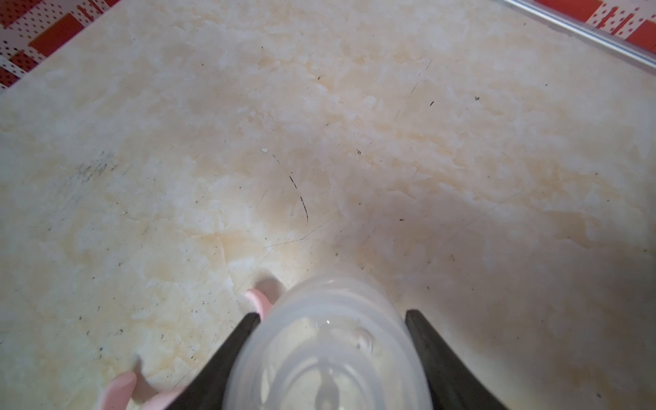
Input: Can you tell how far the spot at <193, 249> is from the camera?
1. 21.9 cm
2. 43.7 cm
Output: 1.
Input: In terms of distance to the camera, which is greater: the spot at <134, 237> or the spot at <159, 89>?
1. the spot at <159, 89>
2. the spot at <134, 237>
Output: 1.
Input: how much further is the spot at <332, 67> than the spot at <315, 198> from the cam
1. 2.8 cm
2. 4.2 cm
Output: 2.
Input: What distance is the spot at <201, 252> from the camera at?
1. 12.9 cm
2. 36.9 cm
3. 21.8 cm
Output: 3.
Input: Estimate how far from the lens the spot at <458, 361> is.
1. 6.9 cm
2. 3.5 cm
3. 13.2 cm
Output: 1.
